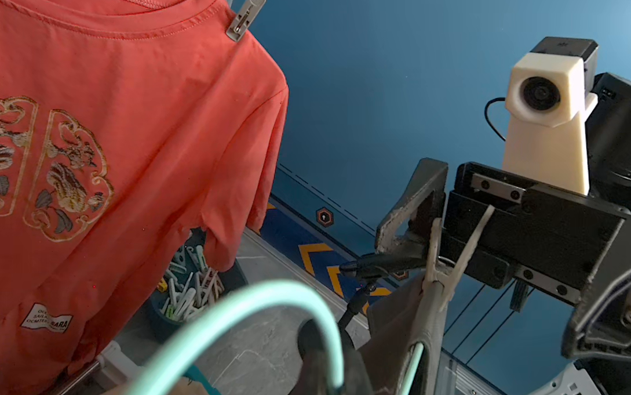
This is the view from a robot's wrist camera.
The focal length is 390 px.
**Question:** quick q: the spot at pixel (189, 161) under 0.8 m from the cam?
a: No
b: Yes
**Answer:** b

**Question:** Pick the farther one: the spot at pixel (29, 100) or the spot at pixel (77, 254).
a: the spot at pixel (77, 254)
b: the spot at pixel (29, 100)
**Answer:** a

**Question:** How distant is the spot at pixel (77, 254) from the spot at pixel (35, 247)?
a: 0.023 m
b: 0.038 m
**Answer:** b

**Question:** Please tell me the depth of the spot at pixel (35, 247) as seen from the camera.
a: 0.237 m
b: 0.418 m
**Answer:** b

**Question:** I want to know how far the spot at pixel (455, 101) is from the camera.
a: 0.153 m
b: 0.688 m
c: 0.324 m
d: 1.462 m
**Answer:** b

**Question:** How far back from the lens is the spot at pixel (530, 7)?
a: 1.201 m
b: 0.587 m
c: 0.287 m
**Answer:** b

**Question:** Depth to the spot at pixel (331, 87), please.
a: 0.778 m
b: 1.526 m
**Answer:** a

